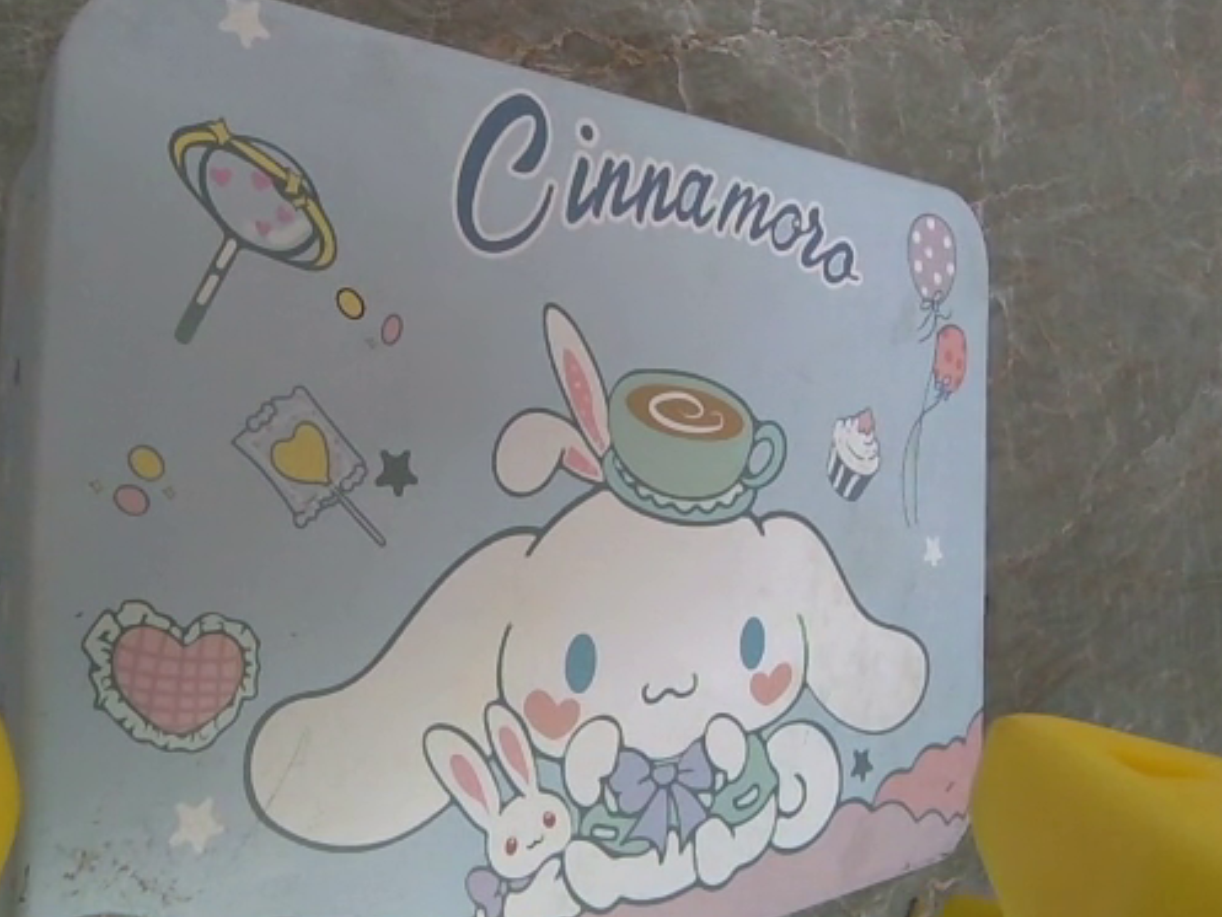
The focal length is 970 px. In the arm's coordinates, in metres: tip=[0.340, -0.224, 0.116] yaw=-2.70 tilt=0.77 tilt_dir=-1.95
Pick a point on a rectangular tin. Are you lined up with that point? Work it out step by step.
Rectangular tin: at (443, 446)
Spot straight below the gripper: (356, 695)
Gap right in the picture ≈ 0.012 m
Gap up in the picture ≈ 0.031 m
Picture right, in the arm's axes = (cos(yaw), sin(yaw)) = (cos(-2.70), sin(-2.70)) = (-0.904, -0.427)
Picture up, in the arm's axes = (-sin(yaw), cos(yaw)) = (0.427, -0.904)
Move = gap right × picture right + gap up × picture up = 0.012 × (-0.904, -0.427) + 0.031 × (0.427, -0.904) = (0.002, -0.033) m
Target = tip + move = (0.340, -0.224) + (0.002, -0.033) = (0.342, -0.257) m
Length of the move = √(0.002² + (-0.033)²) = 0.033 m
Lined up (within 0.02 m)? 0.033 ≥ 0.02, so no
